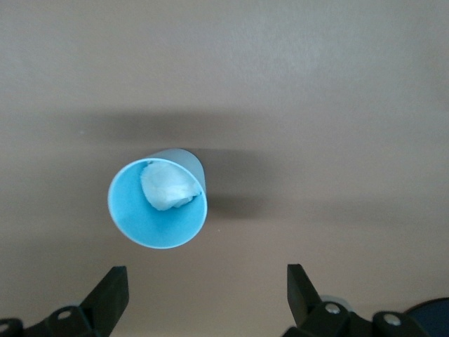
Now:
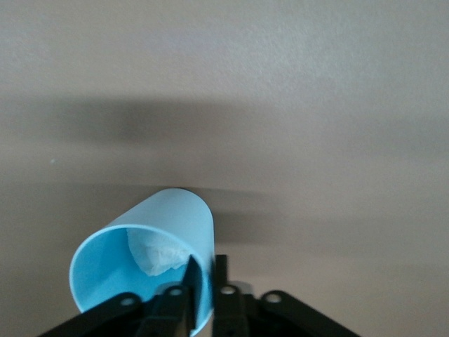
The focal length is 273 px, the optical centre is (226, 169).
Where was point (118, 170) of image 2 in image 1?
[131, 136]
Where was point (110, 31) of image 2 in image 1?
[121, 31]
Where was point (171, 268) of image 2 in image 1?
[173, 208]
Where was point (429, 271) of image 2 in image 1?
[381, 209]
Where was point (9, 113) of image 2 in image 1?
[50, 96]
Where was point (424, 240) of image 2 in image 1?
[374, 182]
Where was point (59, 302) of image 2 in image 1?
[90, 245]
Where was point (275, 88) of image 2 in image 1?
[244, 66]
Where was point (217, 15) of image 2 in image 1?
[198, 14]
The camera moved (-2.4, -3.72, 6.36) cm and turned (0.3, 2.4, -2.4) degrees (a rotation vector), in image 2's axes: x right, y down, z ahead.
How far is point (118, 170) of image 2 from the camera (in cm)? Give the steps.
Same point in image 1: (131, 136)
Lens distortion: small
Without the rotation = (131, 136) rotated by (-0.3, -2.4, 2.4) degrees = (120, 133)
Shift in y = 133 - 170 = -37 px
Pixels from centre = 133 - 169 = -36 px
Depth = (focal length * move down - pixels from centre * move ahead) / shift = (273 * (-3.72) - (-36) * 6.36) / (-37) = (-1015.56 - (-228.96)) / (-37) = -786.6 / (-37) = 21.3 cm
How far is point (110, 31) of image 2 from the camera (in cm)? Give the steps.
Same point in image 1: (121, 31)
Lens distortion: small
Without the rotation = (121, 31) rotated by (-0.3, -2.4, 2.4) degrees = (114, 26)
Shift in y = 26 - 31 = -5 px, too small to triangulate
Depth ≈ 17.9 cm
